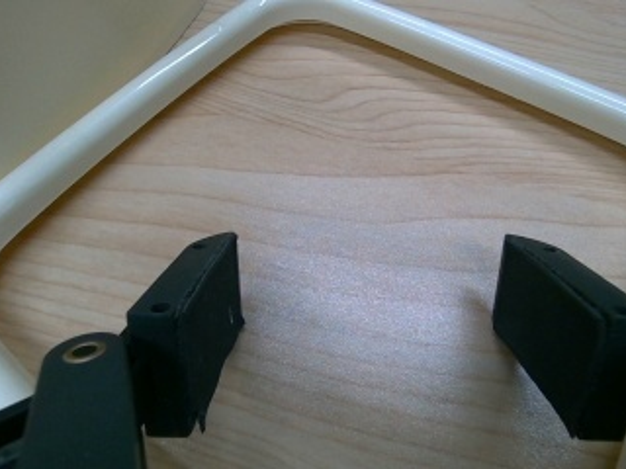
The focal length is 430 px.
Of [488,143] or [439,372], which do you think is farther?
[488,143]

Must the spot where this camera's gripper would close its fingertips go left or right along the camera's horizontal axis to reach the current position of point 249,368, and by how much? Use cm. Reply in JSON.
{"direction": "left", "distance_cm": 2.9}

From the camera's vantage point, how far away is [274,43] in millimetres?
161

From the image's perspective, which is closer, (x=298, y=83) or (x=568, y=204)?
(x=568, y=204)

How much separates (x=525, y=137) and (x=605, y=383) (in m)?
0.09

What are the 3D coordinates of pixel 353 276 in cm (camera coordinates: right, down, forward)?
(1.1, 1.1, 11.1)

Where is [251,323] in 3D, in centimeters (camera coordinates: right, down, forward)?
(-1.5, 2.2, 10.6)

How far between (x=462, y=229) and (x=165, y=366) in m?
0.09

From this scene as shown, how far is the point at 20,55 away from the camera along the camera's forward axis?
0.12m

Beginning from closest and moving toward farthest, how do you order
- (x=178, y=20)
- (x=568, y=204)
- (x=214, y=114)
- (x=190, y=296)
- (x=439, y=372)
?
(x=190, y=296)
(x=439, y=372)
(x=568, y=204)
(x=214, y=114)
(x=178, y=20)

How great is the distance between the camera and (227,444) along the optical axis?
0.302 feet

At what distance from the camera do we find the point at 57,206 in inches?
4.97

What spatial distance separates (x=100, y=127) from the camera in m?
0.13

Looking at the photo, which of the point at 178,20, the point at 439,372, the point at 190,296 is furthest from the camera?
the point at 178,20

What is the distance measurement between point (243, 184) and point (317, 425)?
0.07 m

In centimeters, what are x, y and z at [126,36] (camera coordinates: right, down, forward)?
(-6.4, -6.8, 14.8)

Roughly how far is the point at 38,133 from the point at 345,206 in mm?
94

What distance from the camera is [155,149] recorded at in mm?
136

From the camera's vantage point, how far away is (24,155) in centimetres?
12.8

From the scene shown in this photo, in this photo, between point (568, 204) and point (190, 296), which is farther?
point (568, 204)

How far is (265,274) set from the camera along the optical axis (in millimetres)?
112

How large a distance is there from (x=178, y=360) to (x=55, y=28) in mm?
111

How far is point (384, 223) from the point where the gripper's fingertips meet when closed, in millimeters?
14

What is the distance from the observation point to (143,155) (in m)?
0.14

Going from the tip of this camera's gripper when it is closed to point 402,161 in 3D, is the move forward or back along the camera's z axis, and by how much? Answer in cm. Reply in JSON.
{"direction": "forward", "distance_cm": 1.9}

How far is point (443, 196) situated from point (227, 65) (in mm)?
91

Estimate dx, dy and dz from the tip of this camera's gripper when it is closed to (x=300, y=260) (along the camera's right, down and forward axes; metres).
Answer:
(-0.017, 0.001, 0.002)
